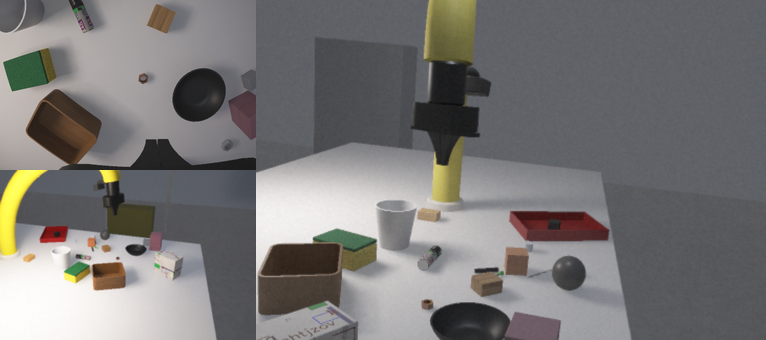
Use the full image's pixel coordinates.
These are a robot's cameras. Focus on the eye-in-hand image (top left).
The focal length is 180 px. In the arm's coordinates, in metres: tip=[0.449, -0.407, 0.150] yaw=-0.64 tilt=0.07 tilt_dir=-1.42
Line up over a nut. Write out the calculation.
Nut: at (145, 80)
Going straight down, the gripper lands at: (142, 70)
Error right in the image ≈ 0.005 m
Error up in the image ≈ -0.019 m
Image right, in the arm's axes = (cos(yaw), sin(yaw)) = (cos(-0.64), sin(-0.64)) = (0.802, -0.597)
Image up, in the arm's axes = (-sin(yaw), cos(yaw)) = (0.597, 0.802)
Move = error right * image right + error up * image up = 0.005 * (0.802, -0.597) + (-0.019) * (0.597, 0.802) = (-0.007, -0.018) m
New position = tip + move = (0.449, -0.407) + (-0.007, -0.018) = (0.442, -0.425) m
Distance to move = sqrt((-0.007)^2 + (-0.018)^2) = 0.019 m
Lined up to begin with (within 0.02 m)? 0.019 < 0.02, so yes
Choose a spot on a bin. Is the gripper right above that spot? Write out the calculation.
Bin: at (62, 128)
Going straight down, the gripper lands at: (142, 70)
Error right in the image ≈ -0.169 m
Error up in the image ≈ -0.127 m
Image right, in the arm's axes = (cos(yaw), sin(yaw)) = (cos(-0.64), sin(-0.64)) = (0.802, -0.597)
Image up, in the arm's axes = (-sin(yaw), cos(yaw)) = (0.597, 0.802)
Move = error right * image right + error up * image up = -0.169 * (0.802, -0.597) + (-0.127) * (0.597, 0.802) = (-0.211, -0.001) m
New position = tip + move = (0.449, -0.407) + (-0.211, -0.001) = (0.238, -0.408) m
Distance to move = sqrt((-0.211)^2 + (-0.001)^2) = 0.211 m
Lined up (within 0.02 m)? 0.211 >= 0.02, so no
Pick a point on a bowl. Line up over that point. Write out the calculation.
Bowl: at (199, 94)
Going straight down, the gripper lands at: (142, 70)
Error right in the image ≈ 0.111 m
Error up in the image ≈ -0.048 m
Image right, in the arm's axes = (cos(yaw), sin(yaw)) = (cos(-0.64), sin(-0.64)) = (0.802, -0.597)
Image up, in the arm's axes = (-sin(yaw), cos(yaw)) = (0.597, 0.802)
Move = error right * image right + error up * image up = 0.111 * (0.802, -0.597) + (-0.048) * (0.597, 0.802) = (0.060, -0.105) m
New position = tip + move = (0.449, -0.407) + (0.060, -0.105) = (0.509, -0.512) m
Distance to move = sqrt(0.060^2 + (-0.105)^2) = 0.121 m
Lined up to begin with (within 0.02 m)? 0.121 >= 0.02, so no
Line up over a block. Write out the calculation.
Block: at (161, 18)
Going straight down, the gripper lands at: (142, 70)
Error right in the image ≈ 0.030 m
Error up in the image ≈ 0.091 m
Image right, in the arm's axes = (cos(yaw), sin(yaw)) = (cos(-0.64), sin(-0.64)) = (0.802, -0.597)
Image up, in the arm's axes = (-sin(yaw), cos(yaw)) = (0.597, 0.802)
Move = error right * image right + error up * image up = 0.030 * (0.802, -0.597) + 0.091 * (0.597, 0.802) = (0.078, 0.055) m
New position = tip + move = (0.449, -0.407) + (0.078, 0.055) = (0.527, -0.352) m
Distance to move = sqrt(0.078^2 + 0.055^2) = 0.095 m
Lined up to begin with (within 0.02 m)? 0.095 >= 0.02, so no
